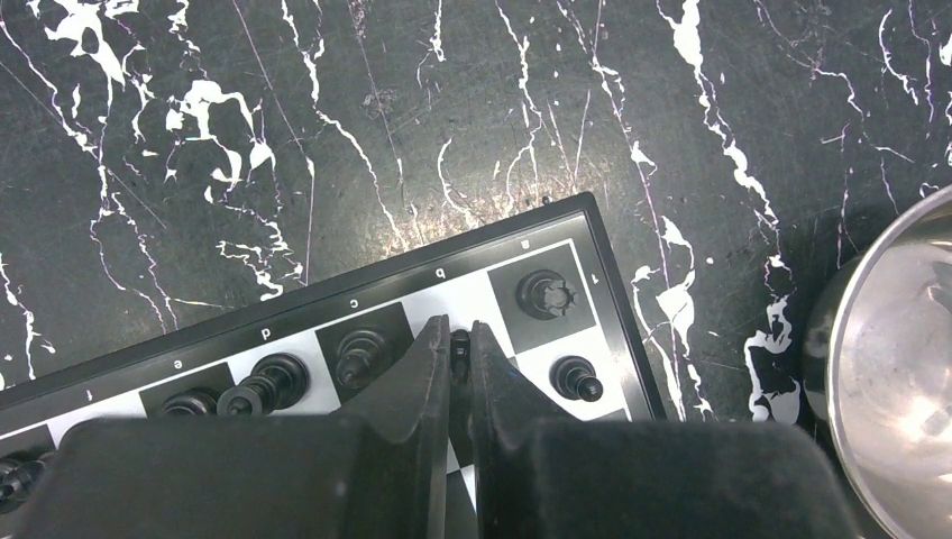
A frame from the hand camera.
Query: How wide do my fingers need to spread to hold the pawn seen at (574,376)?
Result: 0.6 inches
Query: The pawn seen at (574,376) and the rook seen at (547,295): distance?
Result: I get 1.2 inches.
